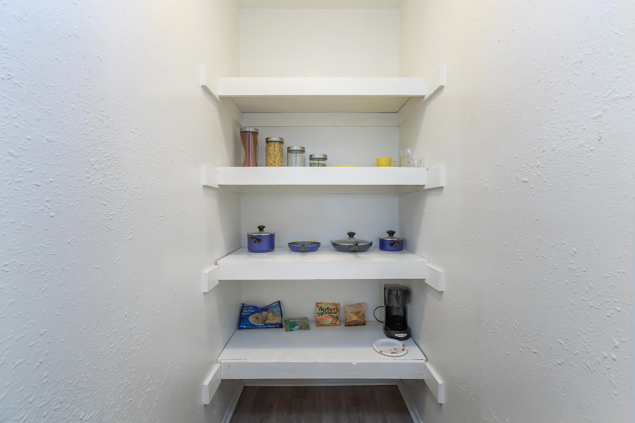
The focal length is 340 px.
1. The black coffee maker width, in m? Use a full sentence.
The black coffee maker is approximately 0.19 meters in width.
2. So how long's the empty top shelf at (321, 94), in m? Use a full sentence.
The estimate for the length of the empty top shelf at (321, 94) is 1.04 meters.
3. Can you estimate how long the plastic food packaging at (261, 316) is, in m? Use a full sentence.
End to end, the plastic food packaging at (261, 316) spans about 0.26 meters.
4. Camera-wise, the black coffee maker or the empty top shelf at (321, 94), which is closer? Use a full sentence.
Comparing the black coffee maker with the empty top shelf at (321, 94), the nearer to the camera is the empty top shelf.
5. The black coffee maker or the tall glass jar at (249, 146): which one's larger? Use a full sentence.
Between the black coffee maker and the tall glass jar at (249, 146), the one that would be longer end to end is the black coffee maker.
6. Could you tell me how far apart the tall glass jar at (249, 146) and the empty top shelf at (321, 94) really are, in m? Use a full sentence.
In the real scene, the tall glass jar at (249, 146) and the empty top shelf at (321, 94) are separated by 0.48 meters, point to point.
